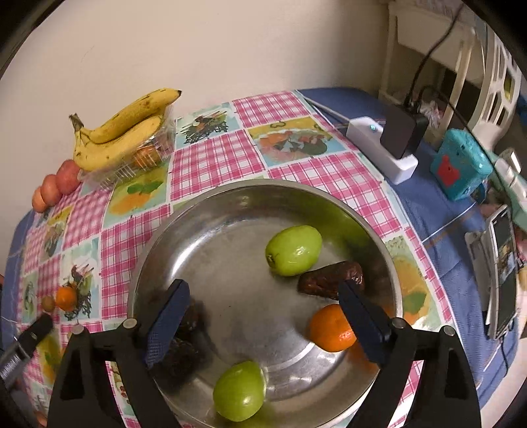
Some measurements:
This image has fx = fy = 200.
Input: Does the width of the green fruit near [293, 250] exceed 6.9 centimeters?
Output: Nope.
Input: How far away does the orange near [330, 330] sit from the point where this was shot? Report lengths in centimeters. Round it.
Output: Approx. 13 centimeters.
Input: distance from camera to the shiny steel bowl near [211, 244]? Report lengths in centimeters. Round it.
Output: Approx. 20 centimeters.
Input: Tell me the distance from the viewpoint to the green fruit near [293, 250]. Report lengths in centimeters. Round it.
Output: Approx. 15 centimeters.
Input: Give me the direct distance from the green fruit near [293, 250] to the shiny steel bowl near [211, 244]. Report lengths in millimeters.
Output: Approx. 88 millimeters.
